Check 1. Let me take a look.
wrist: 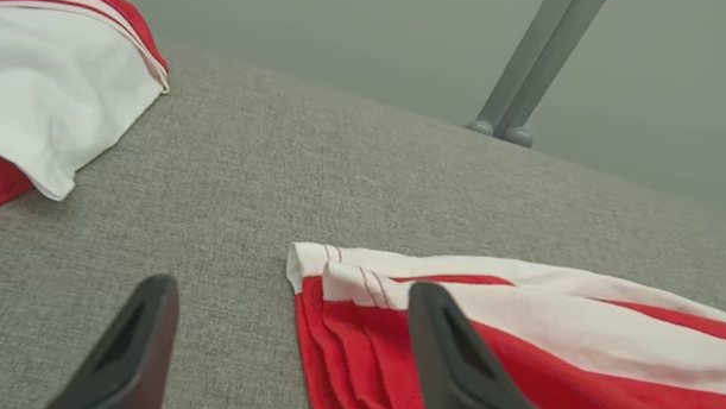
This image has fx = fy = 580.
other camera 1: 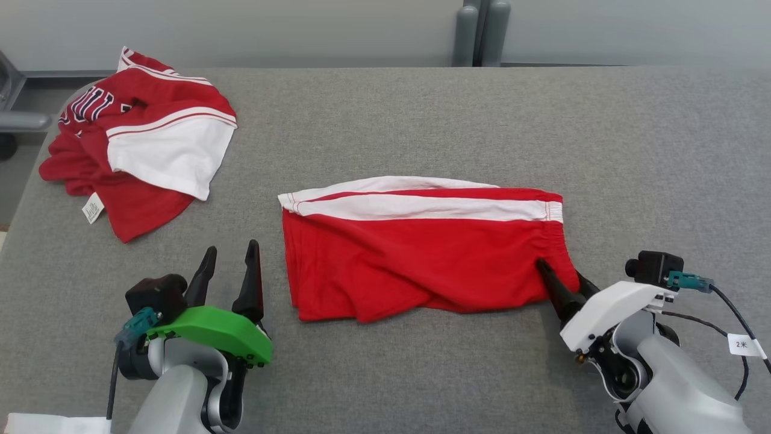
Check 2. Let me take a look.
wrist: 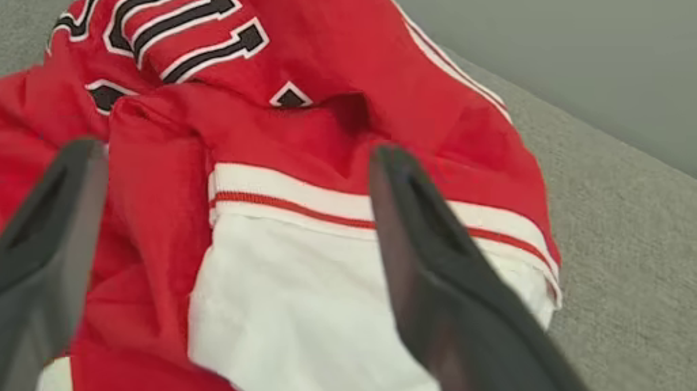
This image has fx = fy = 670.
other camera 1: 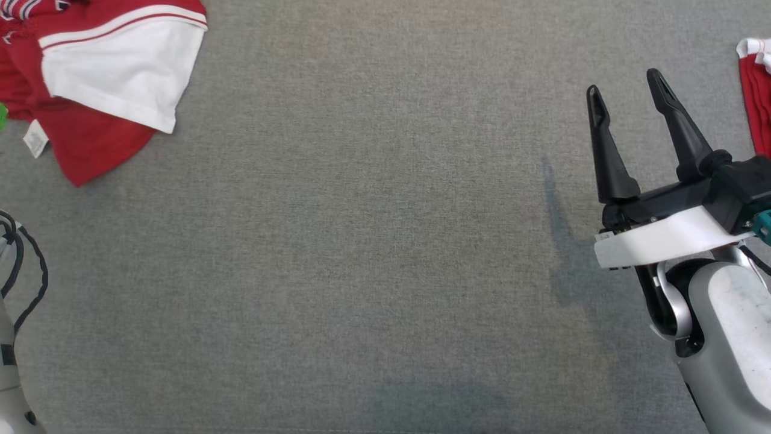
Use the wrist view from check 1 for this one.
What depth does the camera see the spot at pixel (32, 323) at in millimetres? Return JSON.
{"answer_mm": 152}
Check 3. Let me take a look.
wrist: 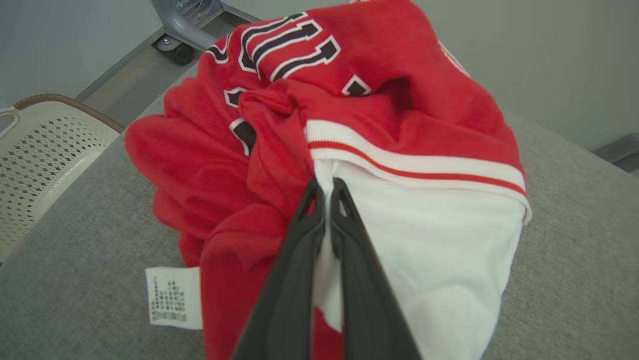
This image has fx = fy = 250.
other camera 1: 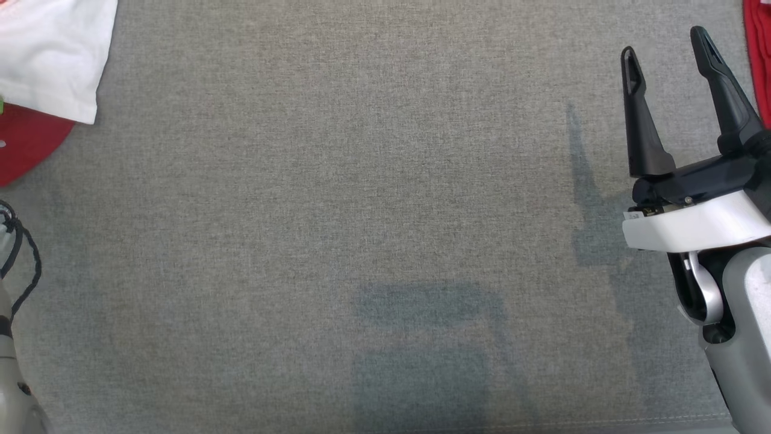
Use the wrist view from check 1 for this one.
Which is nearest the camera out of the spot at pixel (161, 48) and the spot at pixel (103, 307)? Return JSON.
{"answer": "spot at pixel (103, 307)"}
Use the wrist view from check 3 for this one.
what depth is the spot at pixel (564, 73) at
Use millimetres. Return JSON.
{"answer_mm": 347}
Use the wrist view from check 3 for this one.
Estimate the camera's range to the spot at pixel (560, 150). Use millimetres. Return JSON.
{"answer_mm": 163}
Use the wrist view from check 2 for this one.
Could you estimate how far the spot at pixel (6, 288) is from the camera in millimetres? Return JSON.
{"answer_mm": 75}
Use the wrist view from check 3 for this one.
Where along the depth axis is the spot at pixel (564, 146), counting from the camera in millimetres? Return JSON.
{"answer_mm": 163}
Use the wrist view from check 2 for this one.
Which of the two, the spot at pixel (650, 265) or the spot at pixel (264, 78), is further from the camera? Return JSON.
{"answer": "spot at pixel (650, 265)"}
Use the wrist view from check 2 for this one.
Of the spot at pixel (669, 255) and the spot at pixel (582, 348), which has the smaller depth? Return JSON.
{"answer": "spot at pixel (582, 348)"}
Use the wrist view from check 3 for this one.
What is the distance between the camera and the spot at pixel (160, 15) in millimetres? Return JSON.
{"answer_mm": 425}
